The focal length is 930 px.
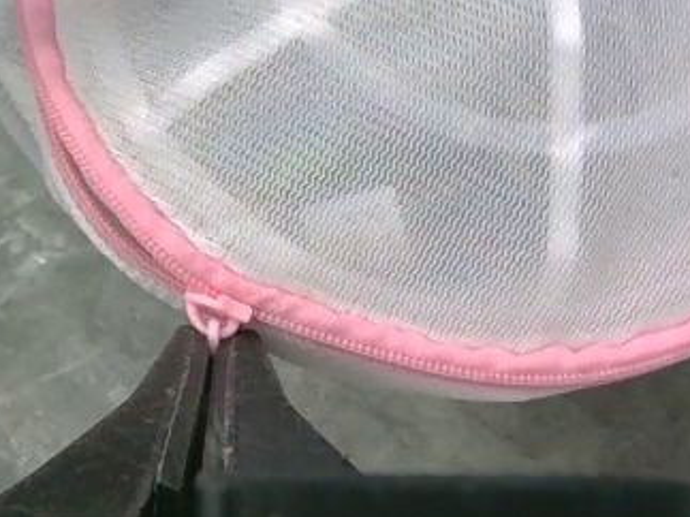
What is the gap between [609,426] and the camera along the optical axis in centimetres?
23.3

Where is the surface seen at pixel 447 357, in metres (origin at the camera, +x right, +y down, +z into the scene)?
(0.015, 0.015, 0.145)

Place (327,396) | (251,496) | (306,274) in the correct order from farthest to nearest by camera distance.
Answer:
(327,396) → (306,274) → (251,496)

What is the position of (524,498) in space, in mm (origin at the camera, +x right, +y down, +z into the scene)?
(6, 9, 35)

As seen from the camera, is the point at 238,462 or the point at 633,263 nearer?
the point at 238,462

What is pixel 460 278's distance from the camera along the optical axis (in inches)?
5.68

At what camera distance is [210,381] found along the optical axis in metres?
0.118

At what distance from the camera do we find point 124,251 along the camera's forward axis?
5.69 inches

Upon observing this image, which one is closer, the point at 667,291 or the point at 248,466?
the point at 248,466

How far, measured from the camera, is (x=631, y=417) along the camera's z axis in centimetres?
23.3

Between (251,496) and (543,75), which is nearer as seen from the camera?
(251,496)

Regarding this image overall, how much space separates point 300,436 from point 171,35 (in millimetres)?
76

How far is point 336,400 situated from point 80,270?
0.084 metres

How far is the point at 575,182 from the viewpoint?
145mm

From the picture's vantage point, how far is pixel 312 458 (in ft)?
0.297

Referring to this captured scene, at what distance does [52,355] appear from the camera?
0.260 meters

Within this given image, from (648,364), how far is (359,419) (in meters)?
0.106

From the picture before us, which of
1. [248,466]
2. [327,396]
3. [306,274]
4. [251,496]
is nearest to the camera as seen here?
[251,496]

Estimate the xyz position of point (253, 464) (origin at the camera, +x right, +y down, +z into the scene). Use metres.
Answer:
(-0.009, 0.019, 0.088)

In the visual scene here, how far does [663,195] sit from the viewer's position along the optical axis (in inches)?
5.80

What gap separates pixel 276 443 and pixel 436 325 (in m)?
0.055
